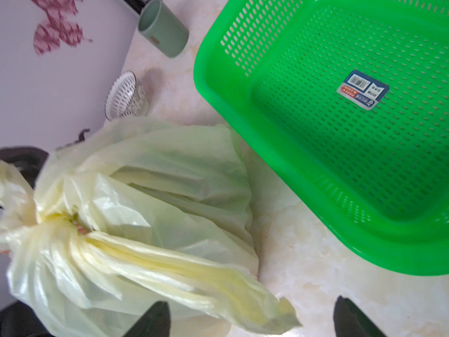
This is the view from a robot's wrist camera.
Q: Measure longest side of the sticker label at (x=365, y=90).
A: Measured end to end, the sticker label at (x=365, y=90) is approximately 5.2 cm.
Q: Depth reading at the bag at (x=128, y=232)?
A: The distance from the camera to the bag at (x=128, y=232) is 17.1 cm.
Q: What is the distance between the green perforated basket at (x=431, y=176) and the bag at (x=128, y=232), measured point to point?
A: The segment joining the green perforated basket at (x=431, y=176) and the bag at (x=128, y=232) has a length of 28.6 cm.
